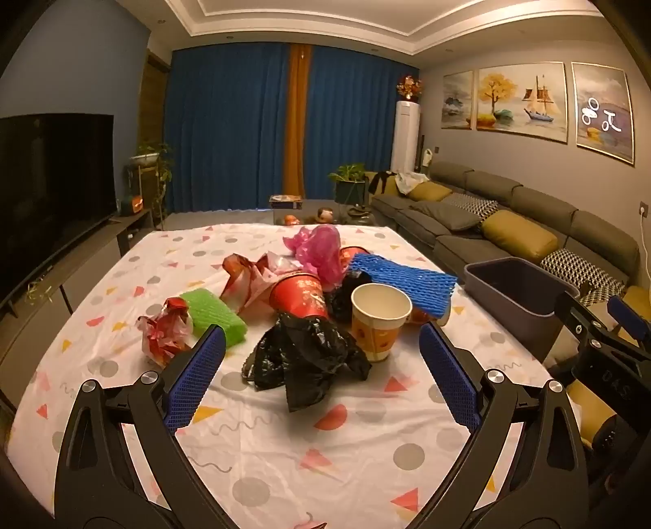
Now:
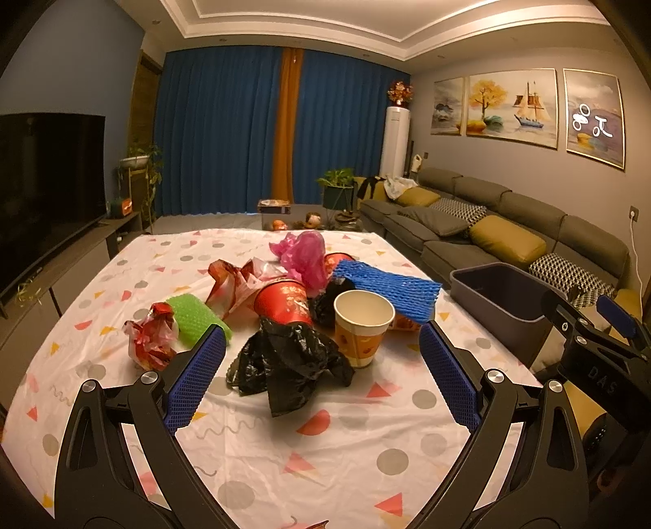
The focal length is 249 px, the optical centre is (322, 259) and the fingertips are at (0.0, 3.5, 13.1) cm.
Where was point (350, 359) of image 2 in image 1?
[367, 353]
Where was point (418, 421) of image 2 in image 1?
[434, 415]
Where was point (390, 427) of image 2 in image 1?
[407, 422]
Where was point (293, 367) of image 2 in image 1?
[311, 360]
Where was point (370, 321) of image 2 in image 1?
[388, 314]
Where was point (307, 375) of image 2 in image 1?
[326, 369]
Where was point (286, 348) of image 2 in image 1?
[304, 341]
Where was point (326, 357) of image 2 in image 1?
[346, 351]
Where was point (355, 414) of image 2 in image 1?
[372, 408]
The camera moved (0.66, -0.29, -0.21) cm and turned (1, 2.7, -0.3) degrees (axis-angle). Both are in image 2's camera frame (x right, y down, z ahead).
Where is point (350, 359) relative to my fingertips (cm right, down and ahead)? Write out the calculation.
In image 1: (367, 353)
Lens distortion: small
With the camera's turn undone = (367, 353) rotated by (-1, -2.7, 0.3) degrees = (355, 357)
Disparity in x = 355 - 350 = 5 px, too small to triangulate
Depth ≈ 28.0 cm
Right of the camera ≈ 3.3 cm
Down from the camera ≈ 12.0 cm
From the fingertips = (right, down, depth) - fingertips = (3.3, 12.0, 28.0) - (0.0, 3.5, 13.1) = (3.3, 8.5, 14.9) cm
Between the fingers? no
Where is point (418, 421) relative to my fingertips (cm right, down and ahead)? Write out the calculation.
In image 1: (434, 415)
Lens distortion: too large to triangulate
Depth ≈ 21.3 cm
Right of the camera ≈ 10.4 cm
Down from the camera ≈ 17.6 cm
From the fingertips = (right, down, depth) - fingertips = (10.4, 17.6, 21.3) - (0.0, 3.5, 13.1) = (10.4, 14.1, 8.2) cm
Between the fingers? no
